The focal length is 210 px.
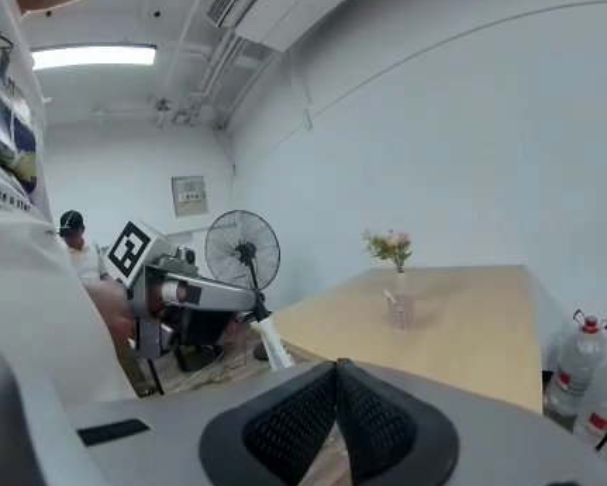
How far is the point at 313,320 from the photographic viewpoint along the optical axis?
2.708 ft

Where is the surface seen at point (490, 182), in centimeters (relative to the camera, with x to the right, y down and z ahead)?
(99.0, -34.6, 86.7)

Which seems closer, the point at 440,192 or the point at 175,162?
the point at 440,192

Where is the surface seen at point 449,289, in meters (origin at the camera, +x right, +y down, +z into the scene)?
(0.628, 0.200, 0.775)

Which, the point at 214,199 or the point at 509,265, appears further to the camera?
the point at 214,199

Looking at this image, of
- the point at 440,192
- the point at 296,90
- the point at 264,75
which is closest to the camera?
the point at 440,192

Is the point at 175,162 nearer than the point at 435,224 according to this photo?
No

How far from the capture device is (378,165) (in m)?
1.38

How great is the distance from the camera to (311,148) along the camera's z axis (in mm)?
1831

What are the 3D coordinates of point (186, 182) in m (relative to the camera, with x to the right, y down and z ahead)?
(-1.601, -0.823, 2.758)

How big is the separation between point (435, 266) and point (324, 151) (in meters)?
1.26

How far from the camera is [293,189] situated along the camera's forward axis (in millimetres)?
2107

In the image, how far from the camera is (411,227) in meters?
1.26

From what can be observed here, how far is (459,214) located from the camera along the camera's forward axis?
1024mm

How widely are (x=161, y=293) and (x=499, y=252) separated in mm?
1389

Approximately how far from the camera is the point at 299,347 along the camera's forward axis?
64.0 cm

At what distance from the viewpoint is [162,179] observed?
256.7 cm

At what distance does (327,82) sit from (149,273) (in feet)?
6.53

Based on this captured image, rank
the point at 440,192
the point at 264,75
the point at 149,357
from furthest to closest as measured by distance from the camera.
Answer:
the point at 264,75 > the point at 440,192 > the point at 149,357

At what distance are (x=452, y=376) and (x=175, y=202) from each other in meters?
3.18

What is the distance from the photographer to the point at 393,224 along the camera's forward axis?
1.36 m

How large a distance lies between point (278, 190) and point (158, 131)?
1965 mm

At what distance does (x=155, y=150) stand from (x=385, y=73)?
282.3 centimetres
